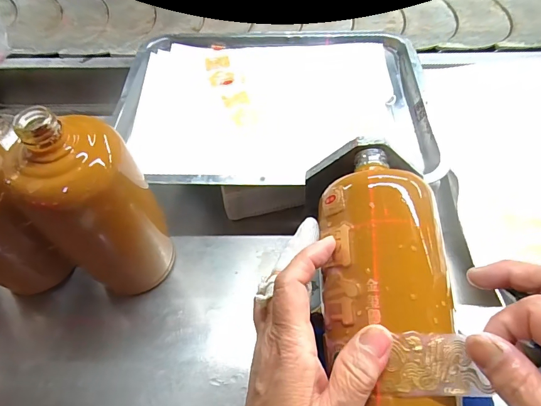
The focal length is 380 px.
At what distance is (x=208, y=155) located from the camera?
1.298 feet

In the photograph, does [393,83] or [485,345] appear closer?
[485,345]

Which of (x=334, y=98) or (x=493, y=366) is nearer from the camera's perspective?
(x=493, y=366)

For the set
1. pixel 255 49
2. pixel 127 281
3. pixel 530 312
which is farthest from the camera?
pixel 255 49

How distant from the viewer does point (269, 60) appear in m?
0.499

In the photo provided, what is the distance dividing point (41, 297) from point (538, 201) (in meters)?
0.530

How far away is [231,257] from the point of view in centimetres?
38.6

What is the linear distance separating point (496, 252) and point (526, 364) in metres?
0.212

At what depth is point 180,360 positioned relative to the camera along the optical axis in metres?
0.334

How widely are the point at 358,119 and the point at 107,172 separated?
0.923ft

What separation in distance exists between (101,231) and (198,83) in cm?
24.1

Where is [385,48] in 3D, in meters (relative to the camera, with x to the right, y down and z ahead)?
(0.149, -0.199, 0.495)

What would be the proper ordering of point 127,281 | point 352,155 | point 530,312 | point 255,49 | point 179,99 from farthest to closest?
point 255,49, point 179,99, point 127,281, point 352,155, point 530,312

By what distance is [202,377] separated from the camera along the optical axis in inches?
12.82

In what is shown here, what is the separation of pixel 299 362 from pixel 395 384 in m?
0.055

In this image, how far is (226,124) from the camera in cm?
42.5

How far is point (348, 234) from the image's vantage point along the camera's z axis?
24.6cm

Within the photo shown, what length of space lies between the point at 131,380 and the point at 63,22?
55.0 cm

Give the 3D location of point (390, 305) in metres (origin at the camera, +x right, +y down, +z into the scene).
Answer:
(0.070, 0.059, 0.222)

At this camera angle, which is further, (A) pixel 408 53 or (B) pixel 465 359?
(A) pixel 408 53

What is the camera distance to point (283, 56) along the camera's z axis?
1.659 feet

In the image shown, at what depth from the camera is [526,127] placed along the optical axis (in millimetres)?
474

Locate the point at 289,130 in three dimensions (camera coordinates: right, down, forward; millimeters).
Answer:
(20, -80, 422)
